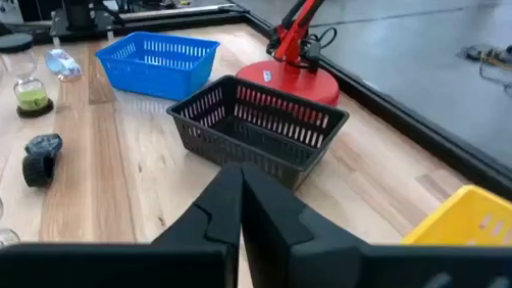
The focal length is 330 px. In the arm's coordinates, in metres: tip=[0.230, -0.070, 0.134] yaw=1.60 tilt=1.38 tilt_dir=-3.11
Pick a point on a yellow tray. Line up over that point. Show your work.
Yellow tray: pixel (476, 219)
Spot straight below the gripper: below the image
Offset right in the image ~ 0.186 m
Offset up in the image ~ 0.084 m
Image right, in the arm's axes = (cos(yaw), sin(yaw)) = (cos(1.60), sin(1.60)) = (-0.029, 1.000)
Image up, in the arm's axes = (-sin(yaw), cos(yaw)) = (-1.000, -0.029)
Move = offset right * image right + offset up * image up = 0.186 * (-0.029, 1.000) + 0.084 * (-1.000, -0.029) = (-0.089, 0.184) m
New position = tip + move = (0.230, -0.070) + (-0.089, 0.184) = (0.141, 0.114) m
Distance to move = sqrt((-0.089)**2 + 0.184**2) = 0.204 m
Lined up to begin with (within 0.02 m)? 0.204 >= 0.02, so no
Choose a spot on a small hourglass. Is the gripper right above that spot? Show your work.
Small hourglass: pixel (14, 45)
Spot straight below the gripper: below the image
Offset right in the image ~ -0.238 m
Offset up in the image ~ 0.290 m
Image right, in the arm's axes = (cos(yaw), sin(yaw)) = (cos(1.60), sin(1.60)) = (-0.029, 1.000)
Image up, in the arm's axes = (-sin(yaw), cos(yaw)) = (-1.000, -0.029)
Move = offset right * image right + offset up * image up = -0.238 * (-0.029, 1.000) + 0.290 * (-1.000, -0.029) = (-0.283, -0.246) m
New position = tip + move = (0.230, -0.070) + (-0.283, -0.246) = (-0.053, -0.316) m
Distance to move = sqrt((-0.283)**2 + (-0.246)**2) = 0.375 m
Lined up (within 0.02 m)? 0.375 >= 0.02, so no
